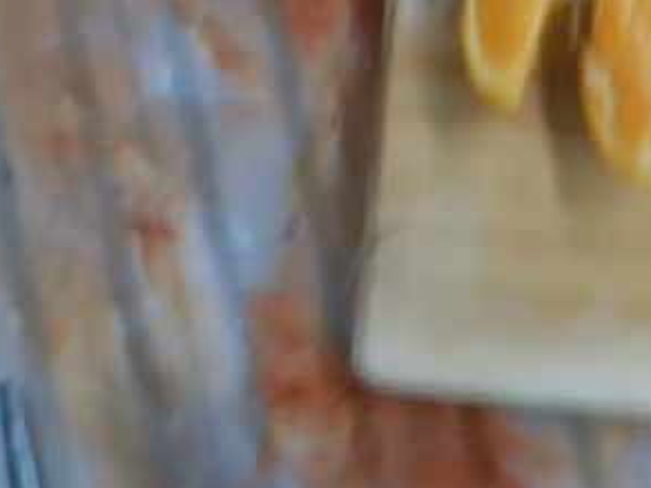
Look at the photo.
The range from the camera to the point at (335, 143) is 0.405 m.
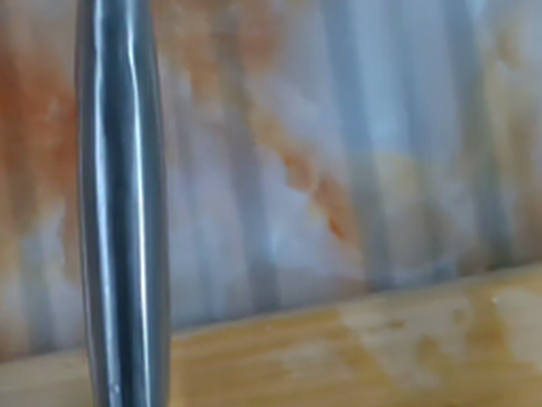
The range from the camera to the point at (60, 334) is 0.330 m.
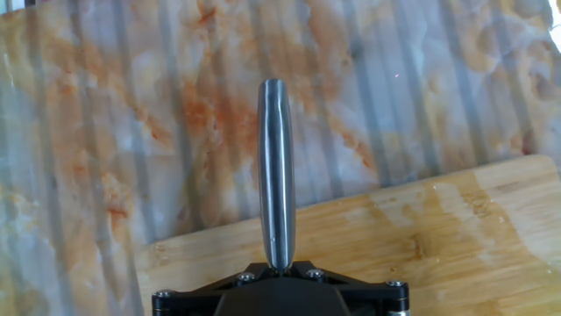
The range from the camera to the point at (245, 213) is 0.332 m.
